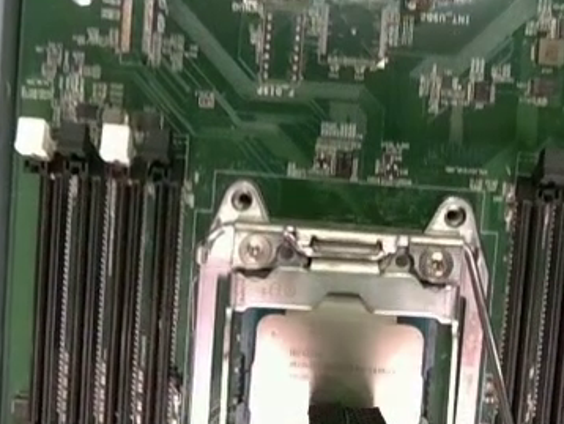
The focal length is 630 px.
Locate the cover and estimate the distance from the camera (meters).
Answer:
(263, 297), 0.160 meters

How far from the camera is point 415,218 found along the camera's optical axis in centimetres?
16.3

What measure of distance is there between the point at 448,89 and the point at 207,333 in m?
0.09

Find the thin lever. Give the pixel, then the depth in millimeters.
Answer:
(493,355), 163 millimeters

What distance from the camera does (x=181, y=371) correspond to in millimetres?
170

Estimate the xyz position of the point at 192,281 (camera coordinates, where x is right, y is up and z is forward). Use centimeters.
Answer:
(-2.3, -1.8, 16.7)

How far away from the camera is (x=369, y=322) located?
15.8 centimetres

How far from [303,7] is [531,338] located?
105 mm

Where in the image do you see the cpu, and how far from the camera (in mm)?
(319,361), 159 mm

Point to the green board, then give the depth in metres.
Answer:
(341, 37), 0.161 metres

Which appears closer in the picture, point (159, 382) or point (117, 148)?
point (117, 148)

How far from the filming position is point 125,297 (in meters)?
0.17

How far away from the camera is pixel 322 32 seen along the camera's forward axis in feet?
0.53

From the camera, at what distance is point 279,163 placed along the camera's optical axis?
0.16 m

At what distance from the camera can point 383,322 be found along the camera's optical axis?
0.16m

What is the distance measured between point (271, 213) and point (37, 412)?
0.08 m

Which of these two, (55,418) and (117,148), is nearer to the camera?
(117,148)

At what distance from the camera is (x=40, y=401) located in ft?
0.56

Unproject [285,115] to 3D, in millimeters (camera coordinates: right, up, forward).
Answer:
(1, 25, 163)

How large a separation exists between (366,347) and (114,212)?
0.243ft
